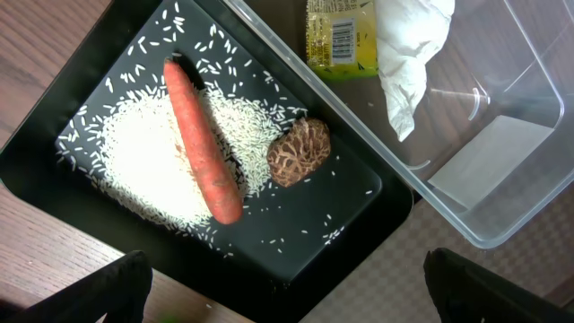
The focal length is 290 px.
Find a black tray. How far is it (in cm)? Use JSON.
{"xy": [270, 283], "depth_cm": 30.9}
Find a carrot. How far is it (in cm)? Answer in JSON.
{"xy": [216, 183], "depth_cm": 22.9}
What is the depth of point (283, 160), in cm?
23.9
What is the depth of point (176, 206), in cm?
25.9
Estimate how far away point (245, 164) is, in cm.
25.7
